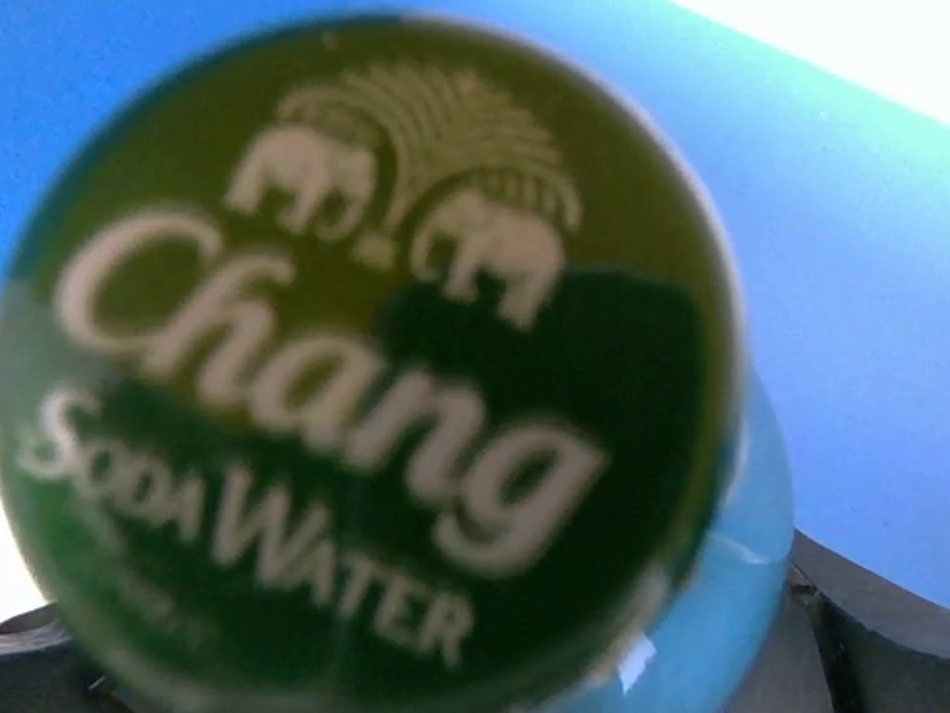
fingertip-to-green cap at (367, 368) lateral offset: Left: 11mm.
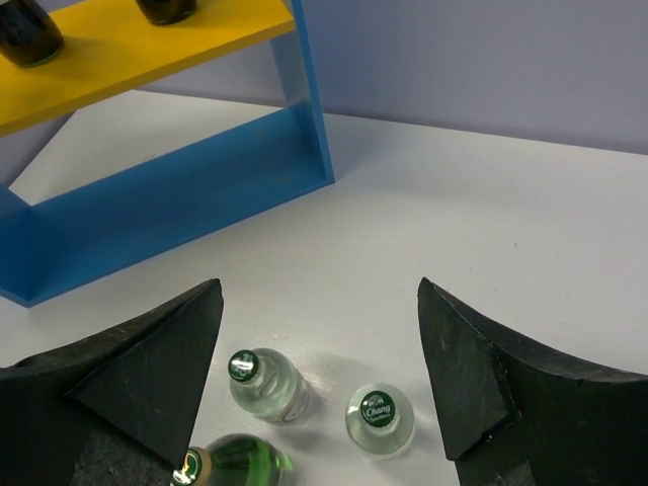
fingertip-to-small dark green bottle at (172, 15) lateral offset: Left: 173mm.
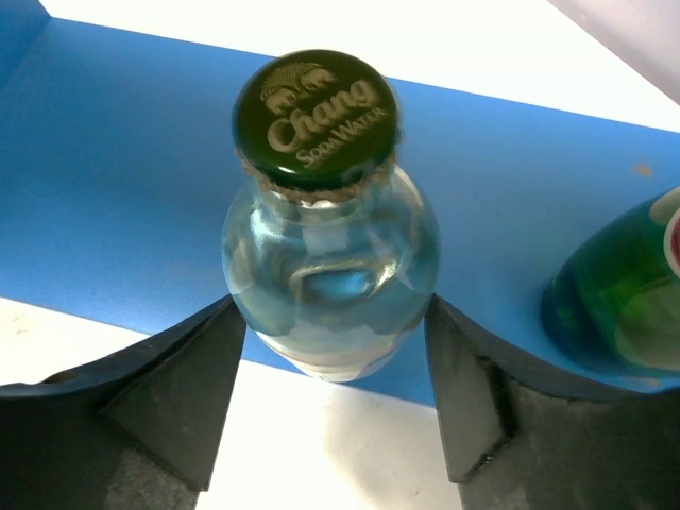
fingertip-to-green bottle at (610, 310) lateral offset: Right: 109mm.
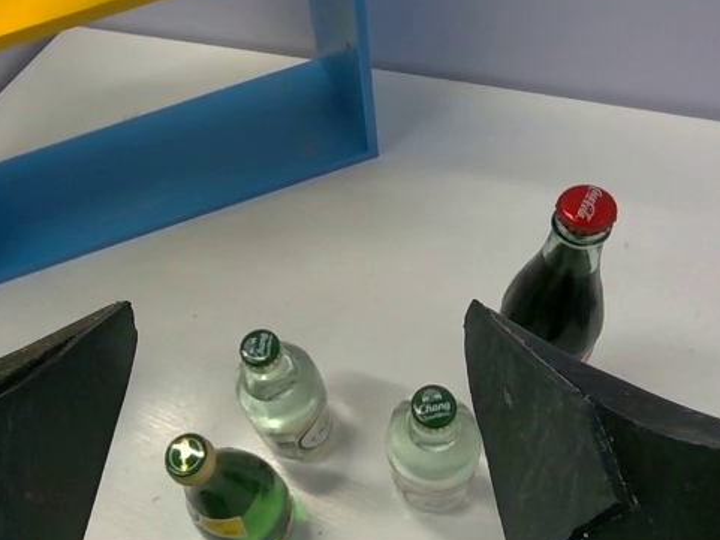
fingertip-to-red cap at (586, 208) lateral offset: Right: 132mm.
